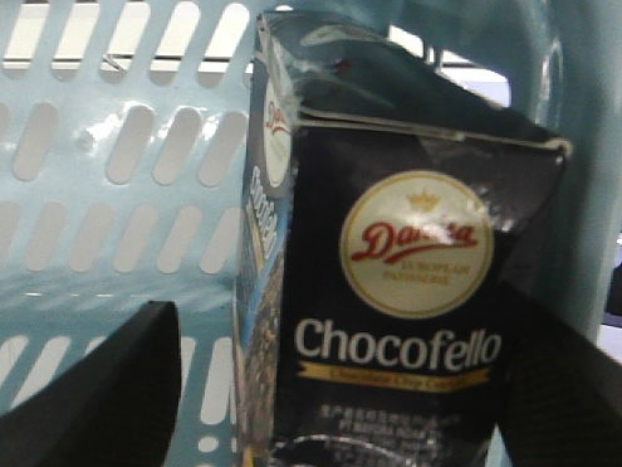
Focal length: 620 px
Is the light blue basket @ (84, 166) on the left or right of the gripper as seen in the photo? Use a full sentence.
The lateral correction needed for the light blue basket @ (84, 166) is to the left.
